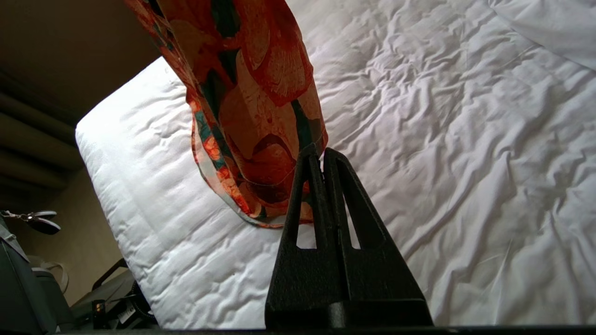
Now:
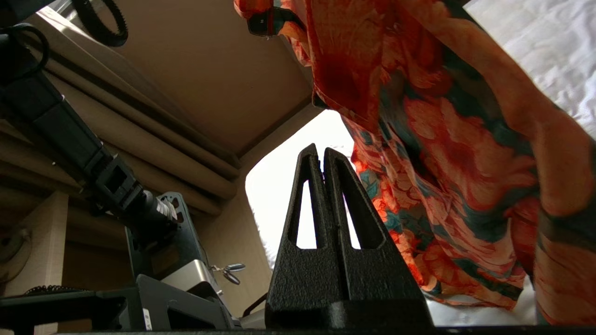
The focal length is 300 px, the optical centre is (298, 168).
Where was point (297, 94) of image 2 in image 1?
[155, 47]
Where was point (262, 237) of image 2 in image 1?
[94, 186]
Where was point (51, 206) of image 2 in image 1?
out of view
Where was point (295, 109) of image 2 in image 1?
hidden
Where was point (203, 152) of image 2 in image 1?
[29, 109]
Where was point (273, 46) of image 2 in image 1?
out of view
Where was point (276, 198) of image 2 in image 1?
[111, 143]
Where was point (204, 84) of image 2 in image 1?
[17, 19]
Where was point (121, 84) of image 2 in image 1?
out of view
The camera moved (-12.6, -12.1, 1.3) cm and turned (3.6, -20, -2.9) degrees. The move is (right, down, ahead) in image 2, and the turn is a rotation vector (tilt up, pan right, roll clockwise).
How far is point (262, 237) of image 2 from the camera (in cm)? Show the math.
In image 1: (94, 186)
Lens distortion: small
Corrected for the turn = (94, 186) rotated by (-3.6, 20, 2.9) degrees = (221, 195)
Parallax in y = 195 − 237 = -42 px
Pixels from centre = 195 − 168 = 27 px
Depth = (focal length × move down − pixels from centre × move ahead) / parallax = (300 × (-12.1) − 27 × 1.3) / (-42) = (-3630 − 35.1) / (-42) = -3665.1 / (-42) = 87.3 cm
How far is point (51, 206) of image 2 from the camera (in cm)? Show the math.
In image 1: out of view, so can't triangulate
Depth ≈ 118.9 cm
